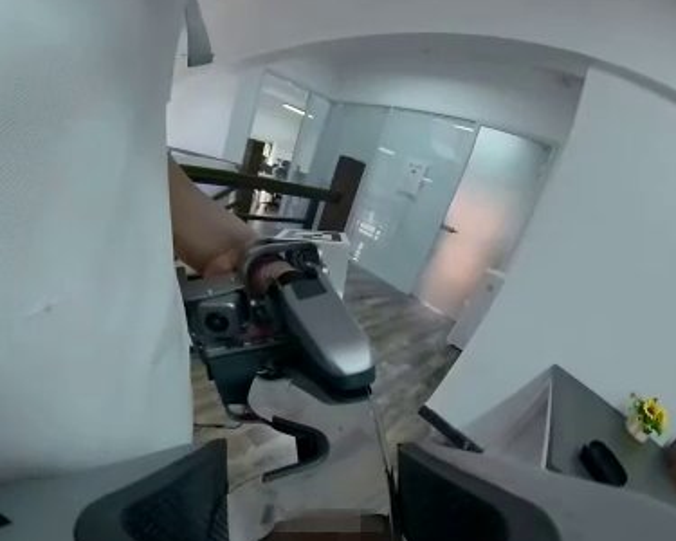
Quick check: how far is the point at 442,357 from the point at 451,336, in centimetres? Approx. 36.6 centimetres
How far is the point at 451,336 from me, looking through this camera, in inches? Approx. 100.8 inches
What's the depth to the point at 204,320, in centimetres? Approx. 17.5 centimetres
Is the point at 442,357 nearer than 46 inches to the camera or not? No
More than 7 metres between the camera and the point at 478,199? No
